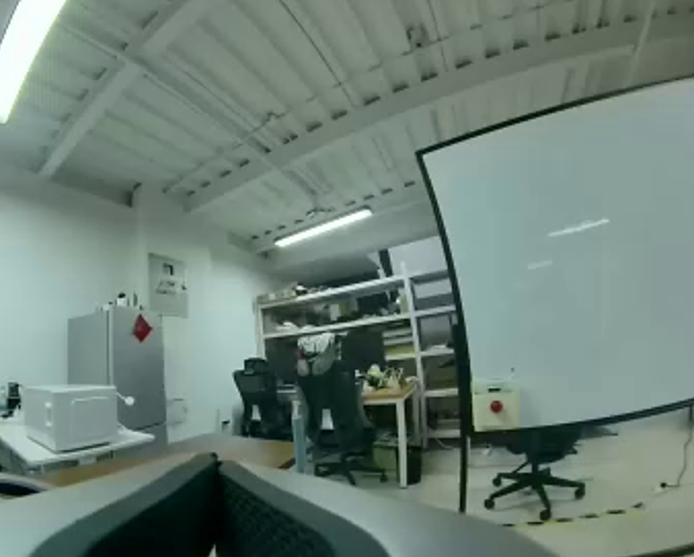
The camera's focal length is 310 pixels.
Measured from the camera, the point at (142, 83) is 1.531 meters away.
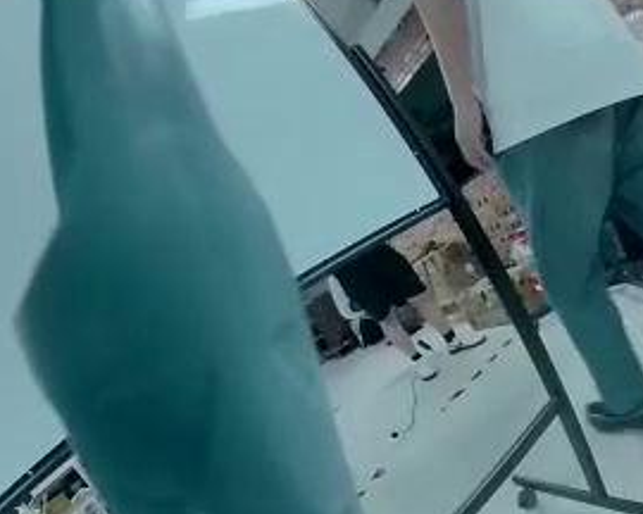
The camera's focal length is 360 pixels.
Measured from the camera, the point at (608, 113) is 0.579 meters away.
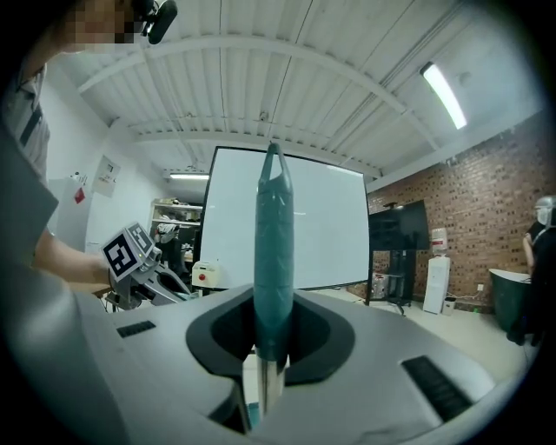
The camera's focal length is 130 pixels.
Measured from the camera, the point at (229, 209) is 0.718 meters away.
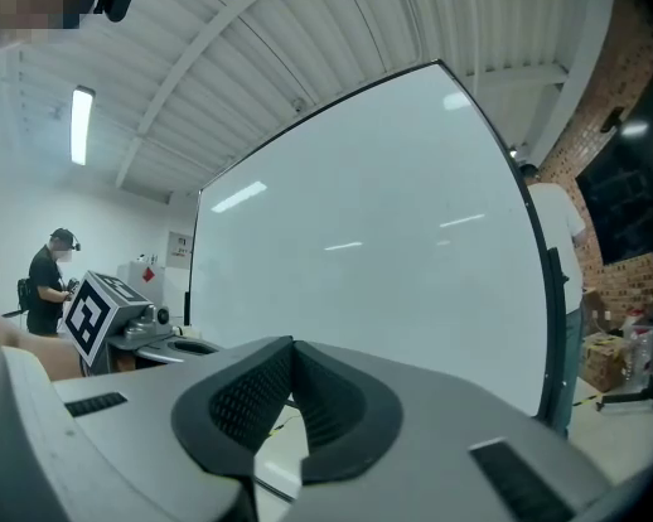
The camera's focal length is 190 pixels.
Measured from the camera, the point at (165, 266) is 2.278 meters away.
